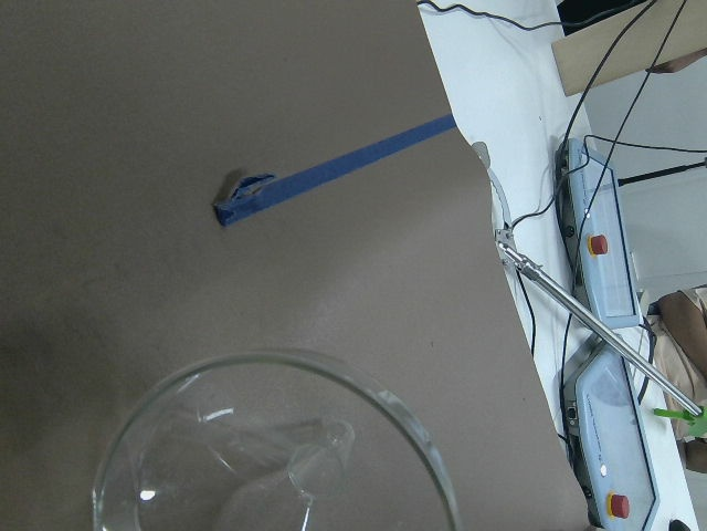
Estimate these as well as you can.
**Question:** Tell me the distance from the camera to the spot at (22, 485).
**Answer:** It's roughly 155 mm from the lens.

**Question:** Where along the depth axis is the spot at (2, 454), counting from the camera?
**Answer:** Maybe 153 mm.

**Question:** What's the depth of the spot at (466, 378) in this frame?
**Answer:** Depth: 343 mm.

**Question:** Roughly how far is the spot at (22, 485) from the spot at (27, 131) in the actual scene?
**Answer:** Around 113 mm.

